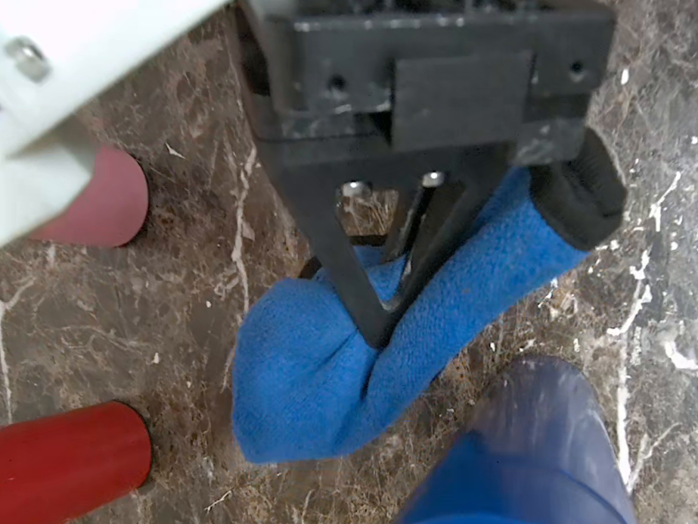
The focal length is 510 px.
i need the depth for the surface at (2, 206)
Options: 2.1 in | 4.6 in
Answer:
4.6 in
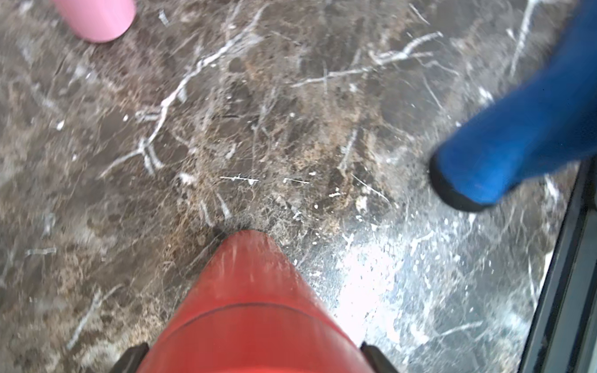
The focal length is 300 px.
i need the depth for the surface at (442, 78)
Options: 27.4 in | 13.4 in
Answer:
13.4 in
